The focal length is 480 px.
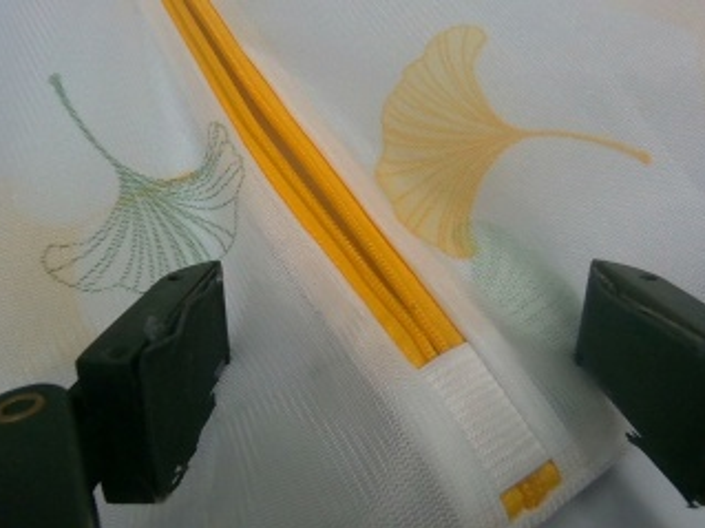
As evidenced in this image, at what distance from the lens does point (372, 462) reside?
82 mm

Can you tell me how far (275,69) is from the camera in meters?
0.14

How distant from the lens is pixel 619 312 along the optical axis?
76mm

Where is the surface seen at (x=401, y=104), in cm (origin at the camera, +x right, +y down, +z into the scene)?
(1.4, -4.4, 13.4)

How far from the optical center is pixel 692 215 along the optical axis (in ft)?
0.39

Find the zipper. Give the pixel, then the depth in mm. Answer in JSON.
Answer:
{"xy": [301, 180], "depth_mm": 124}

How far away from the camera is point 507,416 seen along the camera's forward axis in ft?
0.28

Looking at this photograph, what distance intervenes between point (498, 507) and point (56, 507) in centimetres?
6.4

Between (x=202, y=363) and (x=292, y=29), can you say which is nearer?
(x=202, y=363)

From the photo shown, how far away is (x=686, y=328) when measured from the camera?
65 millimetres

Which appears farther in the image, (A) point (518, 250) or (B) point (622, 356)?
(A) point (518, 250)

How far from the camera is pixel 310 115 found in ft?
0.43

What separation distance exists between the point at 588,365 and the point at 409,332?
0.108ft

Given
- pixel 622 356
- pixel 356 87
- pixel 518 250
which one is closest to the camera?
pixel 622 356

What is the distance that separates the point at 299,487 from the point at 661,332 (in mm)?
62

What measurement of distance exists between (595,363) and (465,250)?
0.04 m

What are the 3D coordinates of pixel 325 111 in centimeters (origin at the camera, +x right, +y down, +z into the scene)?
(-0.7, -4.2, 13.4)

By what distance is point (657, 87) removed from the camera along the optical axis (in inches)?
5.31
